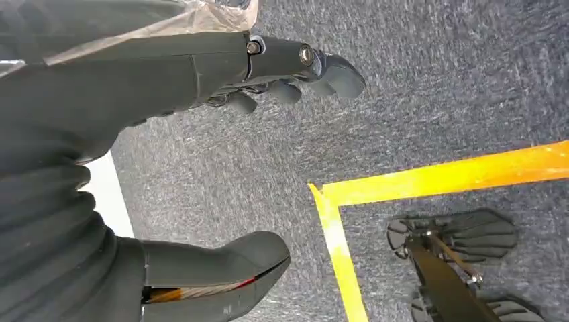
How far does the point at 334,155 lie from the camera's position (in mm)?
737

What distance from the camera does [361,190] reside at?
2.338 feet

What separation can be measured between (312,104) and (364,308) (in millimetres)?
570

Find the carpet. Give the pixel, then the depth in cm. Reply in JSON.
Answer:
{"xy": [429, 87], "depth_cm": 57.8}

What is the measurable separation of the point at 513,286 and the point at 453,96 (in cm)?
39.2

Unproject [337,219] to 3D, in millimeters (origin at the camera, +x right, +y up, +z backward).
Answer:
(123, -143, -774)

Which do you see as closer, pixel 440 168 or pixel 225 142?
pixel 440 168

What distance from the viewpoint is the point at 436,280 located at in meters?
0.41

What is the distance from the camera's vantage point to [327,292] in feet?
2.79

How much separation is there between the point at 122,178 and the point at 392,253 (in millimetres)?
1369

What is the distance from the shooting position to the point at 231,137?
0.95 metres

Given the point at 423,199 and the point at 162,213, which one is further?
the point at 162,213

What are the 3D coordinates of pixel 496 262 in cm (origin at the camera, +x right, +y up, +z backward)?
(40.8, -19.3, -57.1)

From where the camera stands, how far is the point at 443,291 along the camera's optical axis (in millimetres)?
378

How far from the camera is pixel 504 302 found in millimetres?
564

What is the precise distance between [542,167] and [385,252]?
1.195 feet

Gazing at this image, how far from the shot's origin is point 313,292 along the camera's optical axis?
87.8cm

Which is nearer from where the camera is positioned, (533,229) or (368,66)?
(533,229)
